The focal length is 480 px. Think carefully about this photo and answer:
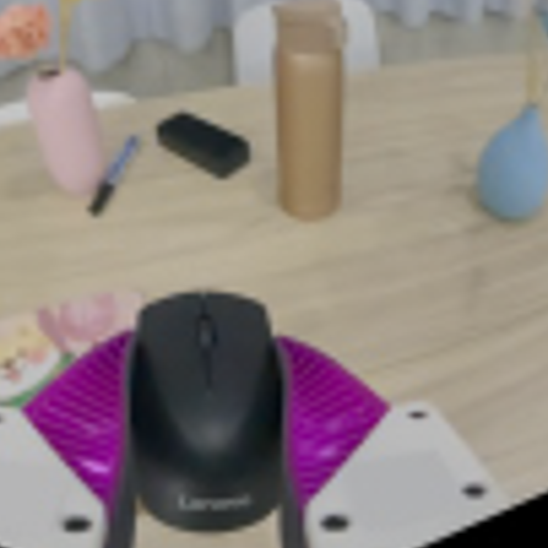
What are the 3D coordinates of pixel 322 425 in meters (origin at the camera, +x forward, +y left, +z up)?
(0.105, -0.012, -0.035)

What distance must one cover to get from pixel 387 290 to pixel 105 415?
0.351 m

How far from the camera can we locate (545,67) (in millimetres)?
739

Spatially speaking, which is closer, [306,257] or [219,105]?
[306,257]

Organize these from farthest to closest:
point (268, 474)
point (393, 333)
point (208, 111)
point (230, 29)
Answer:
point (230, 29) > point (208, 111) > point (393, 333) > point (268, 474)

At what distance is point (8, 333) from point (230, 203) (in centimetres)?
26.6

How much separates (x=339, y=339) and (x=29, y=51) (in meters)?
0.368

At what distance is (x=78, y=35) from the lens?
845 millimetres

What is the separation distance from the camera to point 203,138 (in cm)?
53.7

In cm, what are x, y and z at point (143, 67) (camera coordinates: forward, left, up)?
(103.4, 31.1, 49.0)

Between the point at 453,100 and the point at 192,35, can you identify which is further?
the point at 192,35

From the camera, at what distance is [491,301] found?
40.9 cm

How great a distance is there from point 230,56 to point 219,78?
0.210 ft

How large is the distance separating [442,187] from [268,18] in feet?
2.176

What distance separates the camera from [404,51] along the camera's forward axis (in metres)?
1.177

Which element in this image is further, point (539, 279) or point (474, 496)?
point (539, 279)

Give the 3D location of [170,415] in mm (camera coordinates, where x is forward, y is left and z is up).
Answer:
(112, 24, -36)

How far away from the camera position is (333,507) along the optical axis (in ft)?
0.257

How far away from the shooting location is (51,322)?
392mm

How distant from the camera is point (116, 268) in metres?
0.442

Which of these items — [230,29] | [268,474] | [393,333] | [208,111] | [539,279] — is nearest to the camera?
[268,474]

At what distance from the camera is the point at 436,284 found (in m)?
0.425

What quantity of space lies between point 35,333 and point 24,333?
0.012 metres
